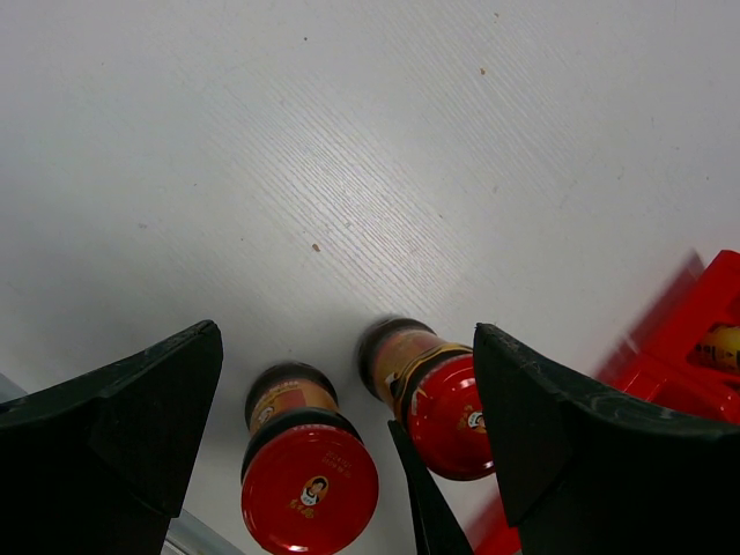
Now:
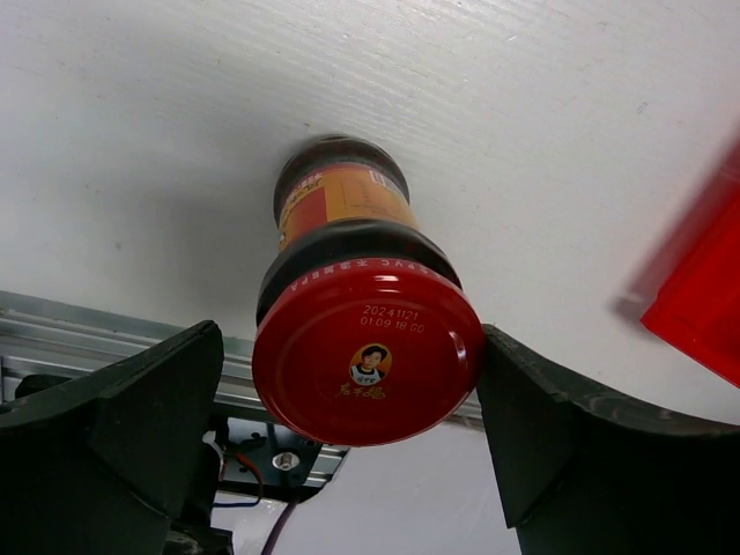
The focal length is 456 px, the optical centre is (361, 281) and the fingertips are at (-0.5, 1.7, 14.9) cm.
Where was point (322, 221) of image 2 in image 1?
[300, 405]
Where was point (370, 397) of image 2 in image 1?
[304, 516]
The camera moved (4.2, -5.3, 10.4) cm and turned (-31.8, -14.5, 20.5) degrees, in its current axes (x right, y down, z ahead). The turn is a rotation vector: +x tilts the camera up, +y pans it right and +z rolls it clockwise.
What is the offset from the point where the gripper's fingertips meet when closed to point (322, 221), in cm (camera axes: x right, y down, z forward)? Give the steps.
In image 1: (300, 405)
Lens distortion: small
Corrected for the turn = (300, 405) rotated by (31.8, 14.5, -20.5) degrees = (418, 142)
Shift in x = 418 - 322 = 96 px
Pixels from centre = 418 - 361 = 57 px
Depth = (focal length · move right - pixels from centre · move ahead) / shift = (456 · 4.2 - 57 · 10.4) / 96 = (1915.2 - 592.8) / 96 = 1322.4 / 96 = 13.8 cm
Right of the camera = (x - centre x) · depth / focal length = (322 - 361) · 13.8 / 456 = -1.2 cm
Down from the camera = (y - centre y) · depth / focal length = (221 - 281) · 13.8 / 456 = -1.8 cm
From the fingertips = (right, down, depth) - fingertips = (-1.2, -1.8, 13.8) - (-0.5, 1.7, 14.9) = (-0.7, -3.5, -1.1) cm
Between the fingers? no
